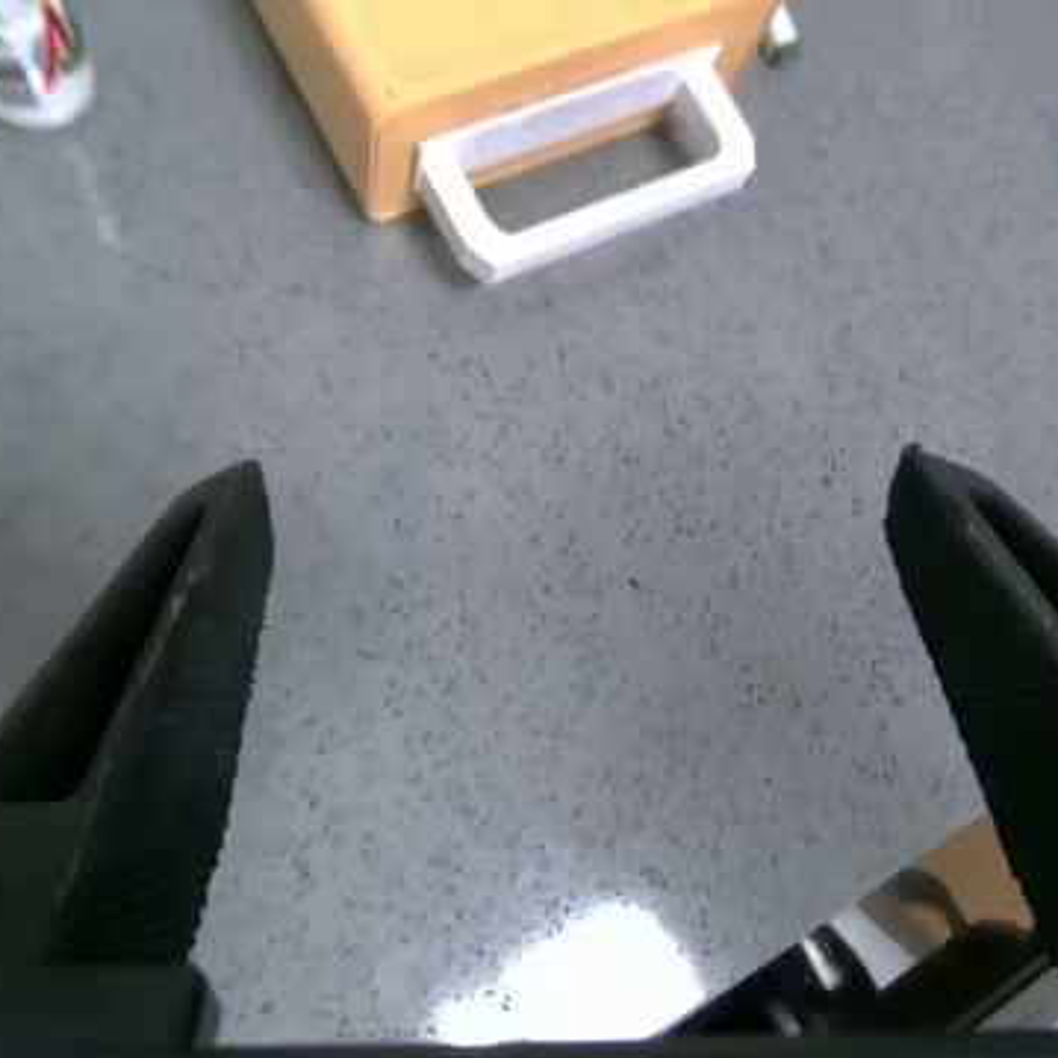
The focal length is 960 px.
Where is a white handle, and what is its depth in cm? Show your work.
Location: (682, 83)
Opposite edges: (560, 94), (612, 238)
Size in the image = sqrt((612 - 560)**2 + (238 - 94)**2) = 153 px
Real size ~ 6.3 cm
Depth = focal length * real size / size in the image = 960 * 6.3 / 153 = 39.5 cm
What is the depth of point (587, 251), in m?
0.444
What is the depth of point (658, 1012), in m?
0.364
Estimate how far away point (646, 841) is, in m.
0.379
